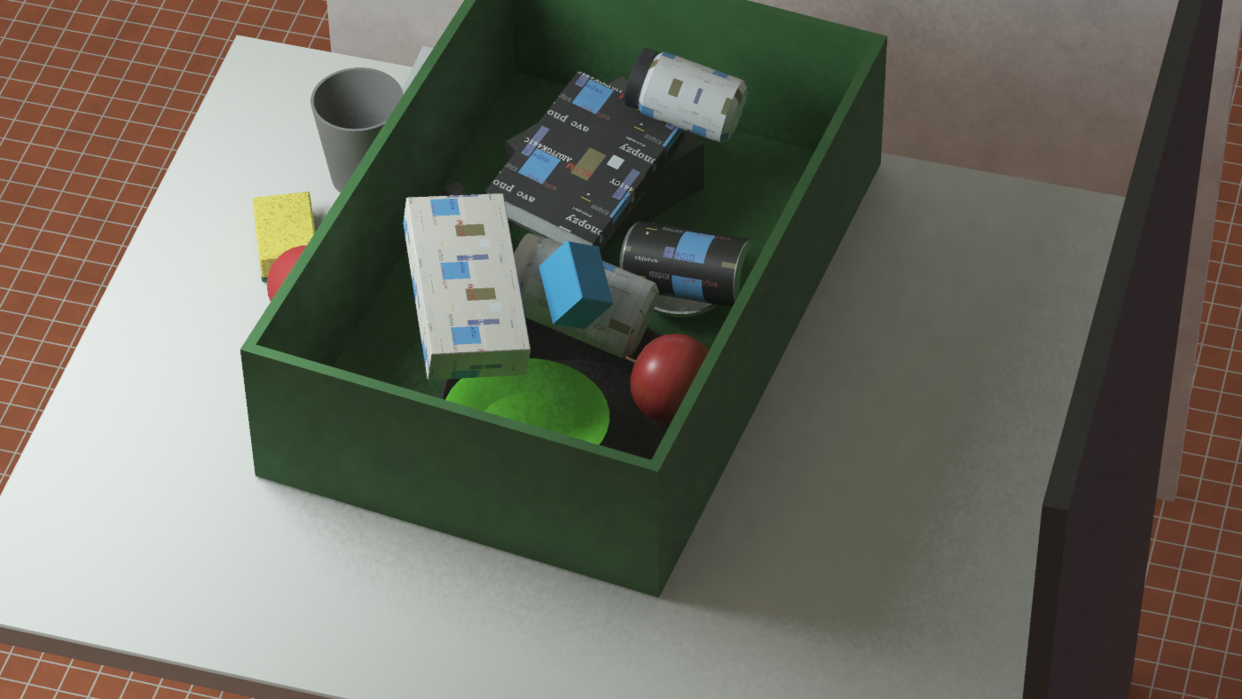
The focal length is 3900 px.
| the book at 585,165 camera depth (centimeters) | 373 |
| measured depth of pixel 389,486 (centimeters) | 353 |
| camera depth of the can at 689,262 (centimeters) | 365 |
| camera-to-sponge at 281,225 distance (centimeters) | 377 |
| range to the block at 576,285 (centimeters) | 352 |
| pixel 1120,286 depth estimate (centimeters) | 313 |
